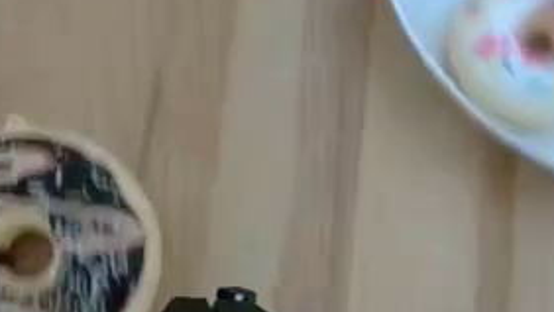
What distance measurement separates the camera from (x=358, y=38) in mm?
230

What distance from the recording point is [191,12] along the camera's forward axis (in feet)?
0.76

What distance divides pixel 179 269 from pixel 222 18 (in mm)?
91

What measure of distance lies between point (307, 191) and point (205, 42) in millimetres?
64

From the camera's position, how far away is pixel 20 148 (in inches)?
7.30

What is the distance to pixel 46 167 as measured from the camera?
0.18 meters

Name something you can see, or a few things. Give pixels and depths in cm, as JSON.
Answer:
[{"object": "donut", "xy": [30, 256], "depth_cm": 18.4}]

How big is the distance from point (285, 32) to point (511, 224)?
0.315 feet

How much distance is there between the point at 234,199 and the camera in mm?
214

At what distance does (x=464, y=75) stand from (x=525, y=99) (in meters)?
0.02

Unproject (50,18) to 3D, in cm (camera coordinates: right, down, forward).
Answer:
(-8.5, -5.2, 23.1)

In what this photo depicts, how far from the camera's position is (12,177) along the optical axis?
18.3cm

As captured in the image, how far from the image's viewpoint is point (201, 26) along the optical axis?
23.1 cm

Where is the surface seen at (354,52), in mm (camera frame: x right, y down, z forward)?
(25, -35, 229)

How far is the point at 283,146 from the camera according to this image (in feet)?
0.72
